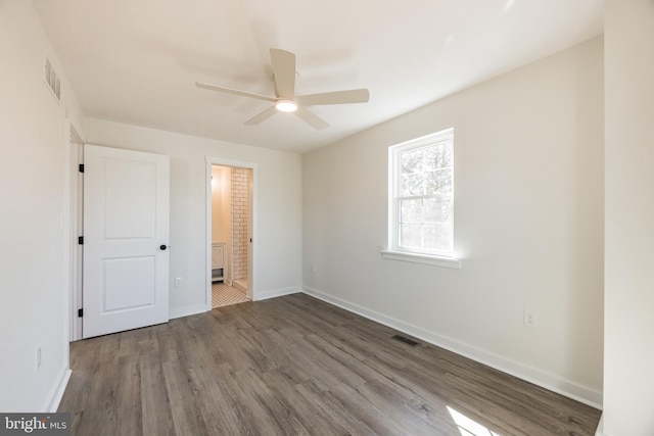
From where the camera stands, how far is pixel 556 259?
1.99 m

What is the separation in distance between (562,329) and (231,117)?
143 inches

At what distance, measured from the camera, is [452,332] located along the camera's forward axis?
8.67ft

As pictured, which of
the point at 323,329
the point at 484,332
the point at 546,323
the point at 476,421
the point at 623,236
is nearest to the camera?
the point at 623,236

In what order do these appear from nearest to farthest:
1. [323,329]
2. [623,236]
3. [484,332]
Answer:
1. [623,236]
2. [484,332]
3. [323,329]

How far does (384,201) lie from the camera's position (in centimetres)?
334

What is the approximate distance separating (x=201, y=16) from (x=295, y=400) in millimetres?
2587

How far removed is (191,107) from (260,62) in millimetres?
1223

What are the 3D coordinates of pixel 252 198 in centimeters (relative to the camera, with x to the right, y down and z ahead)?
(-120, -31, 435)

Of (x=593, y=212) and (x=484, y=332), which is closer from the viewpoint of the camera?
(x=593, y=212)

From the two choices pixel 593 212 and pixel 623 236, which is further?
pixel 593 212

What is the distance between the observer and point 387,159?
3.29m

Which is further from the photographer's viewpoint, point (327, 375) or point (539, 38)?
point (327, 375)

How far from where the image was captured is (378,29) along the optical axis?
1.70 meters

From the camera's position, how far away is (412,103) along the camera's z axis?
277 centimetres

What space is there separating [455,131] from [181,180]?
344 cm

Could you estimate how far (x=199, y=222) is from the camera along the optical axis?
3.85m

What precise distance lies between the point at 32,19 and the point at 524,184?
3.37m

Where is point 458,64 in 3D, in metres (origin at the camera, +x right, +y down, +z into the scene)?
(1.02, -1.19, 2.09)

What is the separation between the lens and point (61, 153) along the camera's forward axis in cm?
205

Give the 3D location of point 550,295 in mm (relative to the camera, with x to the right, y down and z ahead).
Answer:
(1675, 582, 2018)

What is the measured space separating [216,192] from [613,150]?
19.2 ft

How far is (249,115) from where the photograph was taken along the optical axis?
3.06m
